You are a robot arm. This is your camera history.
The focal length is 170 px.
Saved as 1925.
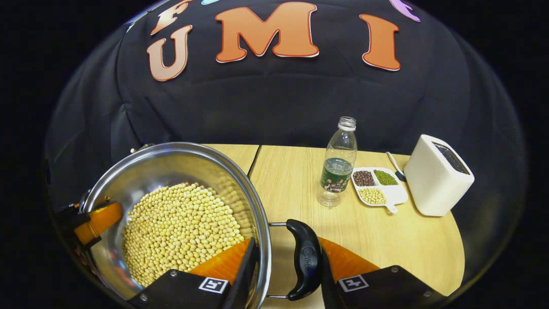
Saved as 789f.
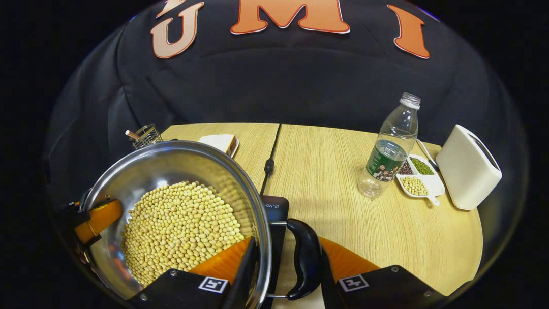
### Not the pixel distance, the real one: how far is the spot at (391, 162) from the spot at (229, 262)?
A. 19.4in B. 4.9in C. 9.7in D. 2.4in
C.

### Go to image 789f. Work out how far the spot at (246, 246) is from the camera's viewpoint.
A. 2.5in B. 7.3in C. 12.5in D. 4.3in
D.

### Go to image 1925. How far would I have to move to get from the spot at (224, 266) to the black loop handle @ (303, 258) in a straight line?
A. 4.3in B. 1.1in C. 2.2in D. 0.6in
C.

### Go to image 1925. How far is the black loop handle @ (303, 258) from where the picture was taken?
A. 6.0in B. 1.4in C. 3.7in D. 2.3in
C.

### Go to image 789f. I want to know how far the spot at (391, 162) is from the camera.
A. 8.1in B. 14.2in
A.

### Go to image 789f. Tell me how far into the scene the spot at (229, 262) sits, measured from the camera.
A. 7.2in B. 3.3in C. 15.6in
B.

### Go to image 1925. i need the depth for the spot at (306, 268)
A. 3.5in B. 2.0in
A.

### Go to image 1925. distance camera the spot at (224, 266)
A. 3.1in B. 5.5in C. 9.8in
A.

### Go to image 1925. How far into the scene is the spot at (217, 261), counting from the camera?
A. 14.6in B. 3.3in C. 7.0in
B.

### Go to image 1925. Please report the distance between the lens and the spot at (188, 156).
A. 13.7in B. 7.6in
B.

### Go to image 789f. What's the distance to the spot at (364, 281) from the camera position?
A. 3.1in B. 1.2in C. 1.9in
C.

